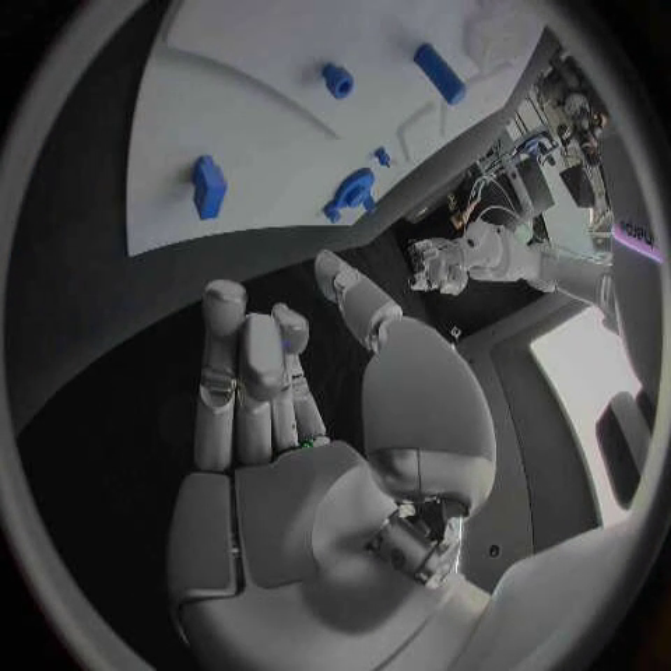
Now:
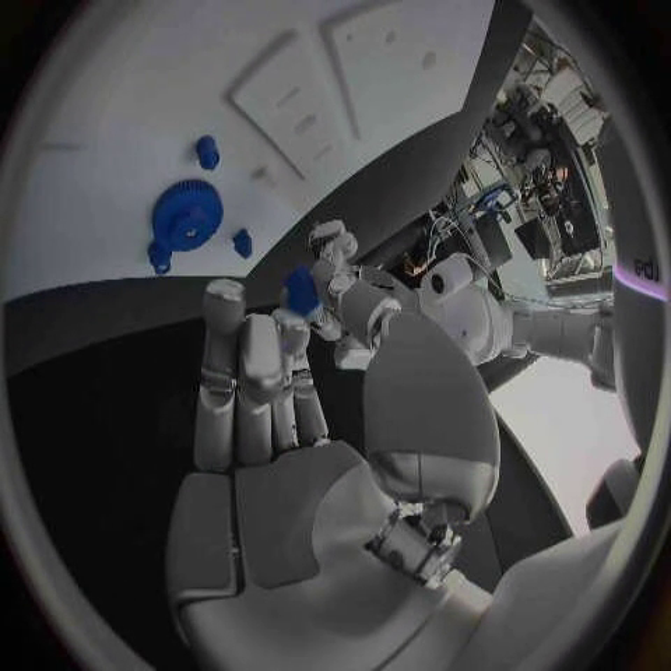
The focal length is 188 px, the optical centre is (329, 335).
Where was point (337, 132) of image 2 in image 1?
[433, 139]
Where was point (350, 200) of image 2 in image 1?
[425, 168]
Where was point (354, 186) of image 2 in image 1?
[430, 160]
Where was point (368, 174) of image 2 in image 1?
[440, 152]
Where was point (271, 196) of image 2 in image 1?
[390, 173]
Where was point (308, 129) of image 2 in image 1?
[422, 141]
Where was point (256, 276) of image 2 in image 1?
[355, 223]
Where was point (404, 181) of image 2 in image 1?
[461, 149]
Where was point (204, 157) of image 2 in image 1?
[384, 160]
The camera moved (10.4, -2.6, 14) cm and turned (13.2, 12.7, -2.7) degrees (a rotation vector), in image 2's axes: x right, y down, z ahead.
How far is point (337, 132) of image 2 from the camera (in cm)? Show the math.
In image 1: (433, 139)
Lens distortion: too large to triangulate
Estimated depth ≈ 13.2 cm
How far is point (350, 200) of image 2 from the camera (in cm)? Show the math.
In image 1: (425, 168)
Lens distortion: too large to triangulate
Estimated depth ≈ 26.8 cm
